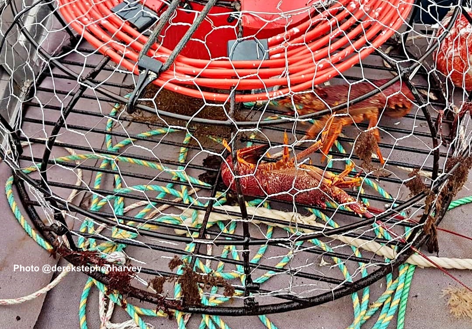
What size is the gray plastic clip seen at (144, 80) along its longest edge in m? Just the number.
Answer: 0.10
Pick the farther one: the gray plastic clip seen at (144, 80) or the spiny lobster seen at (290, 177).
Answer: spiny lobster
